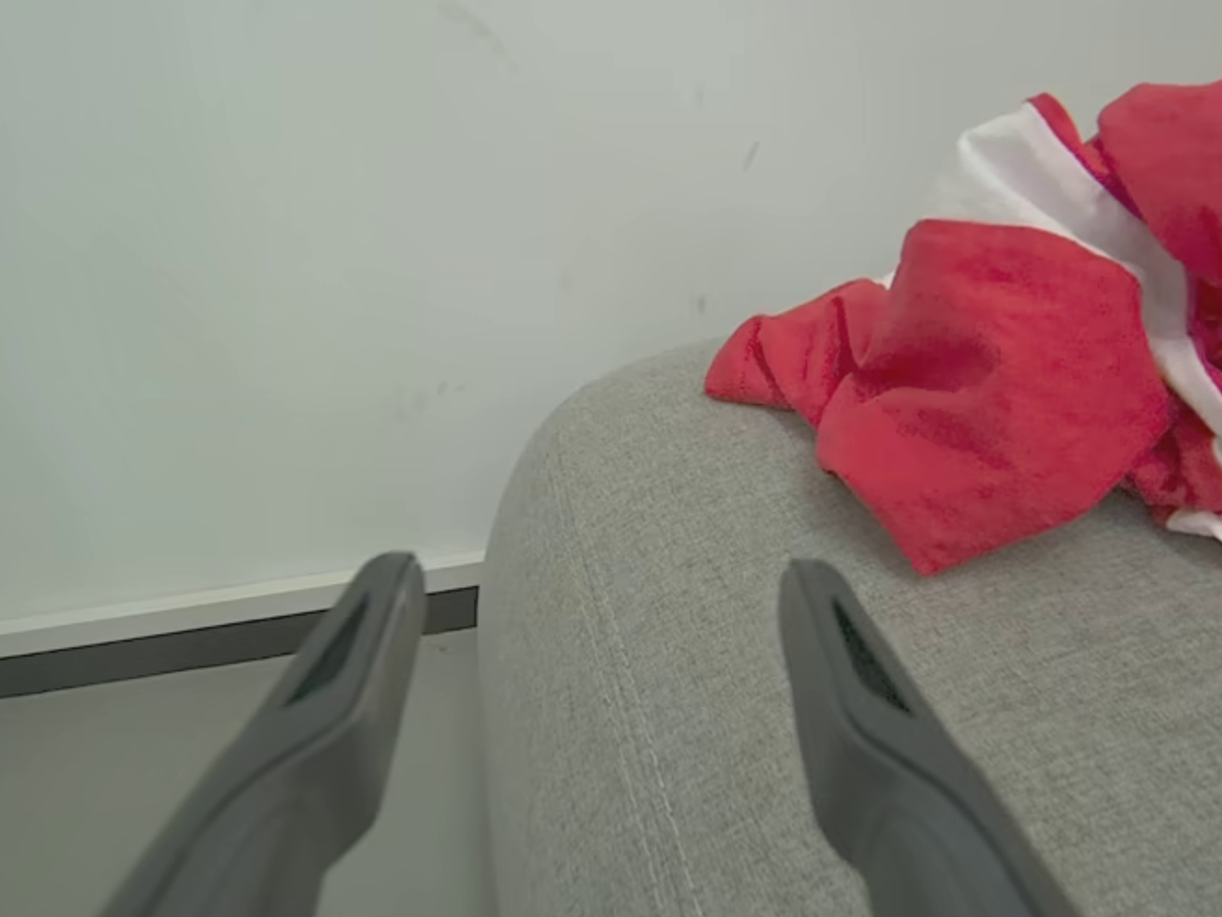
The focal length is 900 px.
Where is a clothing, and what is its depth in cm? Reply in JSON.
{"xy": [1221, 307], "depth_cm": 20.1}
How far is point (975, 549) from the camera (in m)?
0.218
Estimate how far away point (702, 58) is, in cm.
52.2
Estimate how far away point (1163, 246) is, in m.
0.207
